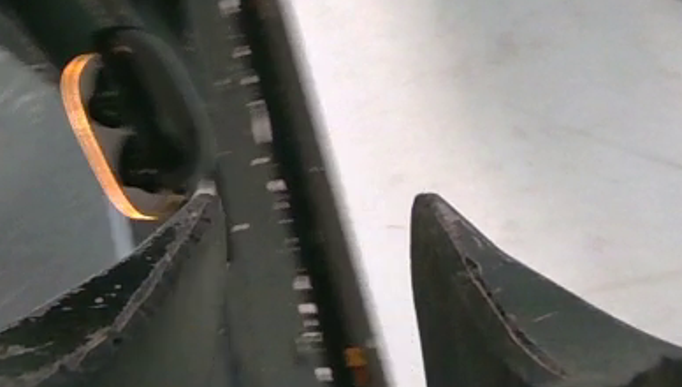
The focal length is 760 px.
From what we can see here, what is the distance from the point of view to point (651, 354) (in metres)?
0.076

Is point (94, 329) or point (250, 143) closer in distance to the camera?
point (94, 329)

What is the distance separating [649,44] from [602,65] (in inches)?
0.81

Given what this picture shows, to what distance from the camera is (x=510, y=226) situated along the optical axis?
13.49 inches

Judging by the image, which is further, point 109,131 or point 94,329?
point 109,131

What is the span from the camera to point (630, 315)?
12.39 inches

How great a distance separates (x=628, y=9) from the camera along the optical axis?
314 millimetres

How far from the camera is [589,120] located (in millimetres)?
323

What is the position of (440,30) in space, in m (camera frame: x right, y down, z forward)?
(0.048, -0.079, 0.361)

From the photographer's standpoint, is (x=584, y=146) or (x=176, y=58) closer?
(x=176, y=58)

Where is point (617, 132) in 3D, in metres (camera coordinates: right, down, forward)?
(0.115, -0.026, 0.317)

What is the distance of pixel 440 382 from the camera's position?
120 mm

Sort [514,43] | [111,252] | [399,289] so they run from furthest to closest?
[111,252], [399,289], [514,43]

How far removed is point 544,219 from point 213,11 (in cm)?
22.8

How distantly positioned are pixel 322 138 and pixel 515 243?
11.7 centimetres

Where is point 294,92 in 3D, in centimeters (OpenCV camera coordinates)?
(-2.6, -5.6, 41.1)

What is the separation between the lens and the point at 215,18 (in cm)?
44.0

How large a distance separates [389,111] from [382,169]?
1.14 inches

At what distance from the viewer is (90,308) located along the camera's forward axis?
0.091 m

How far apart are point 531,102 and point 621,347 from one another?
27.1 centimetres

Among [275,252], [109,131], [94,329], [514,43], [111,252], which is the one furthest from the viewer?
[111,252]

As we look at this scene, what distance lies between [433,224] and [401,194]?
245mm

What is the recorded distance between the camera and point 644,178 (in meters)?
0.311
